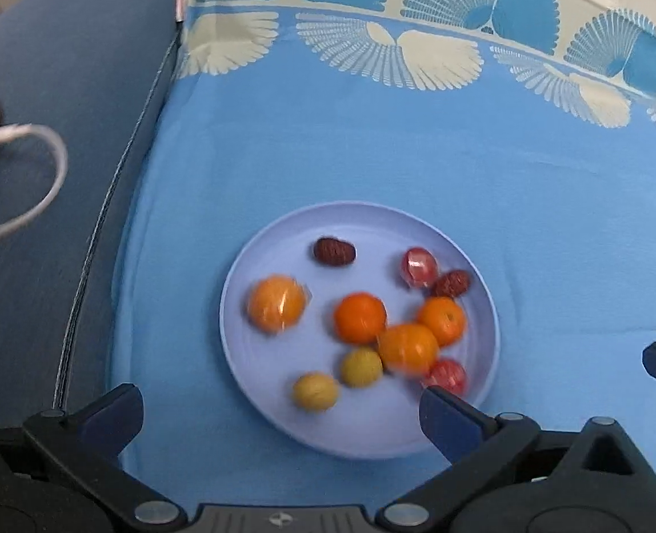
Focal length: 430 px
Query: Assess if the spot at pixel (494,296) is at a larger distance from the camera than the patterned cloth at (468,144). (yes/no)
Result: No
Query: nearer the camera? the spot at pixel (184,145) or the spot at pixel (448,320)
Result: The spot at pixel (448,320)
Query: Depth of the pale blue plate at (354,426) from the viewer (millimetres)?
Result: 262 mm
Query: Is it the case that the spot at pixel (398,363) lies farther from the camera than the spot at pixel (532,49)? (yes/no)
Result: No
Query: Can you tell how far the spot at pixel (99,170) is from the camera (millimetres)?
Result: 289 mm
Query: Depth to the spot at pixel (510,376), please. (Unit: millimetres)
Result: 297 mm
Query: Can you estimate how far the pale blue plate at (354,426) is from the spot at pixel (532,49) (millimetres)?
Result: 655 mm
